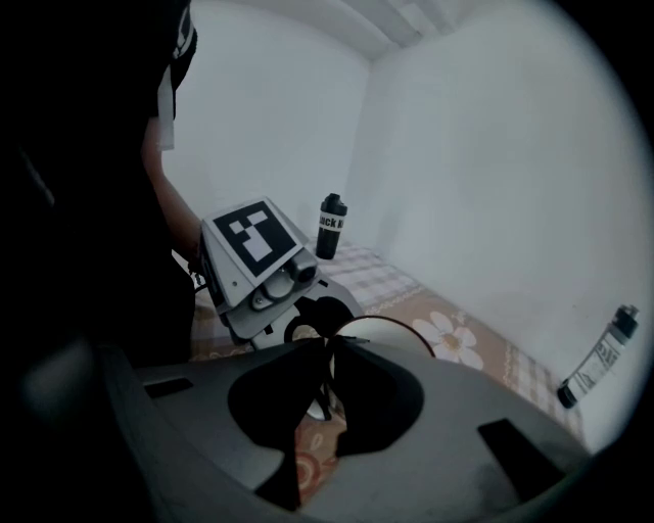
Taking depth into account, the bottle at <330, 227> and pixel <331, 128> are fifty-six centimetres apart.
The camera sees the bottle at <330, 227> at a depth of forty-eight centimetres.
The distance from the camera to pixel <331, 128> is sixty-three centimetres.
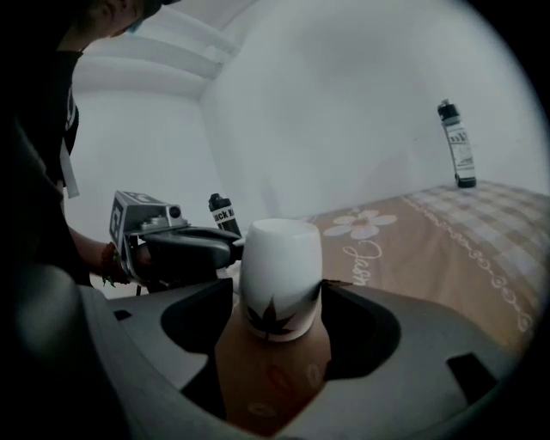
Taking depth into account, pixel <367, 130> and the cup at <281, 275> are fifty-five centimetres apart.
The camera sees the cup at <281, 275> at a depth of seven centimetres.
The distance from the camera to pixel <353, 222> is thirty-one centimetres.
